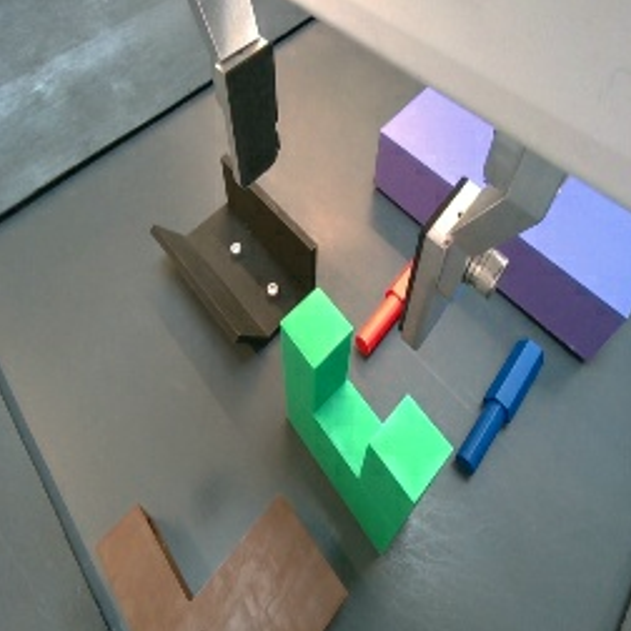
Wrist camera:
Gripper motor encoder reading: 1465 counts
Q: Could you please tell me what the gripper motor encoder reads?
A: 1465 counts
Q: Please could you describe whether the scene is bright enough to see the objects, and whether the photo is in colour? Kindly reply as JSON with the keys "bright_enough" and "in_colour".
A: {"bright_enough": true, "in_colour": true}
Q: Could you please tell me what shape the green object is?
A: A blocky, uneven U shape
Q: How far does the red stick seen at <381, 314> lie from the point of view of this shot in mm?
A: 325
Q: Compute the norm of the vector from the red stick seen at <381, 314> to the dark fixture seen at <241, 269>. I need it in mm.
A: 130
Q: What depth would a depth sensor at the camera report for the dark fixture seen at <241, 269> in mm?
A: 357
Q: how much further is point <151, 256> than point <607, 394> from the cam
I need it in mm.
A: 52
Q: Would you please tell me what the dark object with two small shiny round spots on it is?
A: It is a dark, trough-like fixture with raised sides and what look like two screw heads in its base.
